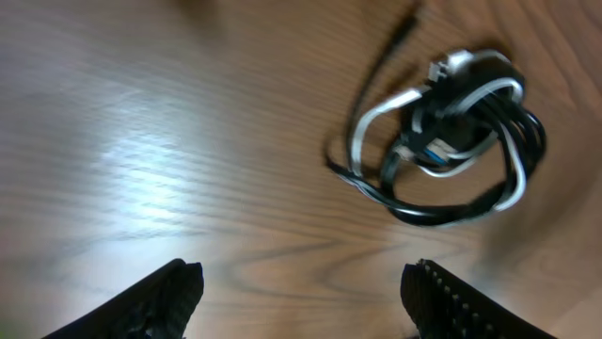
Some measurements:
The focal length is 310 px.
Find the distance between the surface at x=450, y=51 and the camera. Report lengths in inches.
about 7.7in

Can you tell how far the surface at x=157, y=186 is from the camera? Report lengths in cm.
about 17.7cm

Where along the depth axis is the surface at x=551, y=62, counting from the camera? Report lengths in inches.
about 9.2in

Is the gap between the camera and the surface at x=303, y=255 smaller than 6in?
nope

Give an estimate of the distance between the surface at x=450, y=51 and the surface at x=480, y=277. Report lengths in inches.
about 14.3in

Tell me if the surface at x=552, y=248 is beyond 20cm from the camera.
yep

